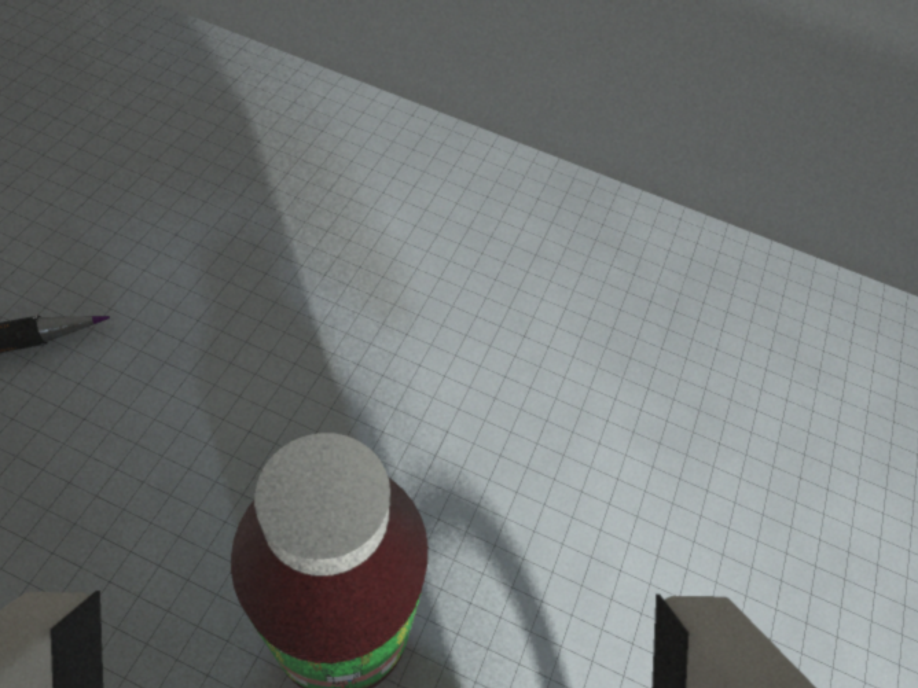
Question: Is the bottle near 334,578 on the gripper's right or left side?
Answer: left

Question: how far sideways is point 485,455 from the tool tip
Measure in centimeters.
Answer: right 3.2 centimeters

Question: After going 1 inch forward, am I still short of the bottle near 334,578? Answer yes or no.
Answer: yes

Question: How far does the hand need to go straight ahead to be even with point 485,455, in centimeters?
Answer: 20.1 centimeters

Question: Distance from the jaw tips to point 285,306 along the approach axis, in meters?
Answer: 0.240 meters

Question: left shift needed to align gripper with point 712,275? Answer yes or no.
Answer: no

